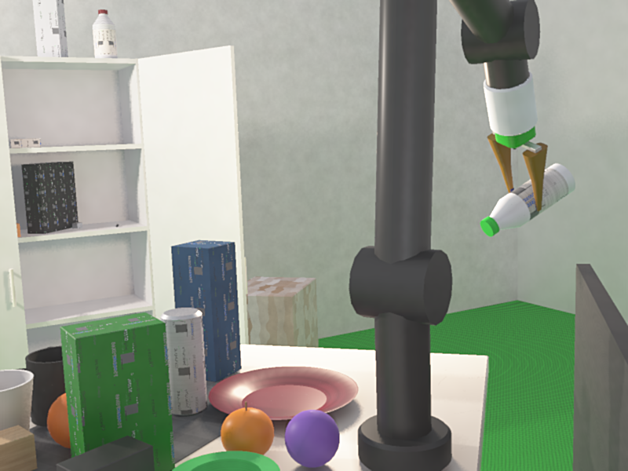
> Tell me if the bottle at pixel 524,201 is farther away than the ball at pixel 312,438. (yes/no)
Yes
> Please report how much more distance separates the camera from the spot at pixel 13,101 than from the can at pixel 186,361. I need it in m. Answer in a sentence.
Relative to the camera, the spot at pixel 13,101 is deeper than the can at pixel 186,361 by 1.383 m.
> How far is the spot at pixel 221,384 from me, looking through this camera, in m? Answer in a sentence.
The camera depth at the spot at pixel 221,384 is 0.981 m.
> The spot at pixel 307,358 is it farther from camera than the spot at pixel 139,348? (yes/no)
Yes
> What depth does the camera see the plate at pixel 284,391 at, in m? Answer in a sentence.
The plate at pixel 284,391 appears at a camera distance of 0.981 m.
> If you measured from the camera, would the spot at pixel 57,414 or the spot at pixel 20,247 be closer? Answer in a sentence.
Of the two, the spot at pixel 57,414 and the spot at pixel 20,247, the one nearest the camera is the spot at pixel 57,414.
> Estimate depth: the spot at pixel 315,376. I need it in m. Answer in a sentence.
In this image, the depth of the spot at pixel 315,376 is roughly 1.014 m.
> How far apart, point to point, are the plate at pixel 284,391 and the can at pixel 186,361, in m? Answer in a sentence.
The plate at pixel 284,391 and the can at pixel 186,361 are 0.157 m apart.
